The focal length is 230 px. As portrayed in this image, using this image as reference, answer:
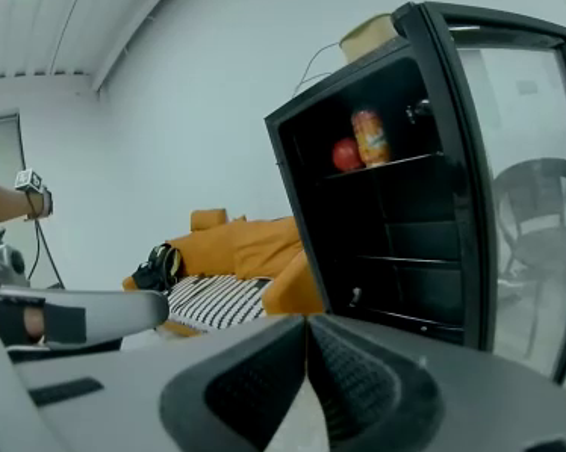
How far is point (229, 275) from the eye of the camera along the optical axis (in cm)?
152.1

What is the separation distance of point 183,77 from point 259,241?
136.1 centimetres

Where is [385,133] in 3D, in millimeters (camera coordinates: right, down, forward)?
(189, -170, 375)

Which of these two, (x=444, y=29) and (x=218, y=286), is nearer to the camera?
(x=444, y=29)

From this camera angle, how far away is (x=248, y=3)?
3.359 feet

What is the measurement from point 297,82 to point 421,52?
1.065 metres

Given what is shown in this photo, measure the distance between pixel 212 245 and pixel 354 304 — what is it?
1210mm

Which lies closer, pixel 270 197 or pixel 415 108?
pixel 415 108

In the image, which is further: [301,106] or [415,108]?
[301,106]

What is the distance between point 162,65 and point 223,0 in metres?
0.778

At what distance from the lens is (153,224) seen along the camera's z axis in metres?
2.263

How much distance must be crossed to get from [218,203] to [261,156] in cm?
53.0

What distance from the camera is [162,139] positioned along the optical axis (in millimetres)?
1790

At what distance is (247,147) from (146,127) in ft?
4.185

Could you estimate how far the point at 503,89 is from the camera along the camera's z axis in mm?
183

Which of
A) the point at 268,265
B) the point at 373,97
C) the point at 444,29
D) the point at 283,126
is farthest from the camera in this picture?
the point at 268,265

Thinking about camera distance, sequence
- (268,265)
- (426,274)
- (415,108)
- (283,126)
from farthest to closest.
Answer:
(268,265), (426,274), (283,126), (415,108)

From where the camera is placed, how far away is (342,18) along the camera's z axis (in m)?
0.829

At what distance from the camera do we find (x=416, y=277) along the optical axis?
0.648 m

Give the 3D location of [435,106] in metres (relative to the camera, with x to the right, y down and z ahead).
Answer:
(0.164, -0.128, 0.195)

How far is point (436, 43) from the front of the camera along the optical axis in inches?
5.95

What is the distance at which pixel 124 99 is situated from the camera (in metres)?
1.999

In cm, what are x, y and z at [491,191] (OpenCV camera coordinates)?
(21.0, -3.1, 17.6)
